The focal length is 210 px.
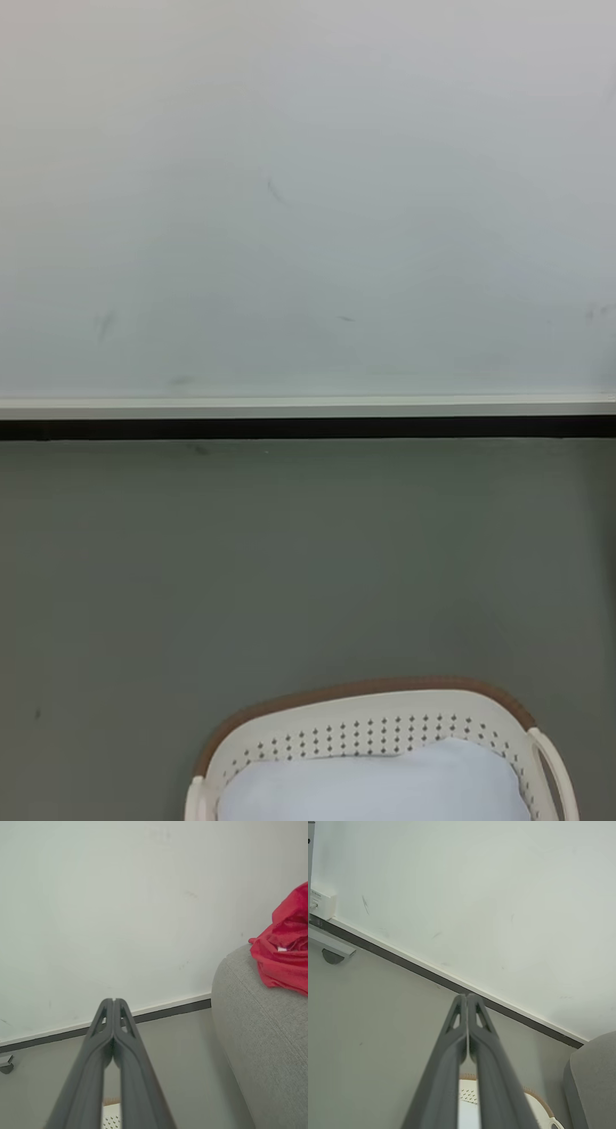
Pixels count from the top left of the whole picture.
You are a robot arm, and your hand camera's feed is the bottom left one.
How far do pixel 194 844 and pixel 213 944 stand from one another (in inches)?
11.69

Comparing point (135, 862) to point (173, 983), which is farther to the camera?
point (173, 983)

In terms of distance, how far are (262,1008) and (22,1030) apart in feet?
3.161

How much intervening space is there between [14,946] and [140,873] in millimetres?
500

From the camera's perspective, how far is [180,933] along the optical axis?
2.349 feet

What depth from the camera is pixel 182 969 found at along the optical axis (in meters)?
0.776

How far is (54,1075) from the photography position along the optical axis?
28.91 inches

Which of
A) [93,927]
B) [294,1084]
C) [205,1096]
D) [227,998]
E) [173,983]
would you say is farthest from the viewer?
[173,983]

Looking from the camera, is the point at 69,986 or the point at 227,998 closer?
the point at 227,998

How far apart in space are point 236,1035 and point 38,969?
0.692 meters

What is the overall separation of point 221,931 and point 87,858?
46.1 cm

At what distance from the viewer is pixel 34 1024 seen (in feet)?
2.839

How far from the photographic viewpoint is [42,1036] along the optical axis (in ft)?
2.903

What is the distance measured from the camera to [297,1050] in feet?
0.868

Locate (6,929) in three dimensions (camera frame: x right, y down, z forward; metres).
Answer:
(-0.509, -0.162, 0.667)

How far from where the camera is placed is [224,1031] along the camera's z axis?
0.462 metres

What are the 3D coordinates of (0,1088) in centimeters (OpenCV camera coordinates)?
(-62.9, 46.7, 73.3)

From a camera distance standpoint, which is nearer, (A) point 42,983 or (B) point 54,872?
(B) point 54,872

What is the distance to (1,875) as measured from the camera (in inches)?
23.25

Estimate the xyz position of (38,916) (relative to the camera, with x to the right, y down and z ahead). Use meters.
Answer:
(-0.380, -0.195, 0.657)

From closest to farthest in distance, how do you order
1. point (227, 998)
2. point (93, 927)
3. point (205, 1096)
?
point (227, 998), point (205, 1096), point (93, 927)

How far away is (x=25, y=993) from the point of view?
789mm

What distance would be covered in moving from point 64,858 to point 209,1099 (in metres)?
0.767
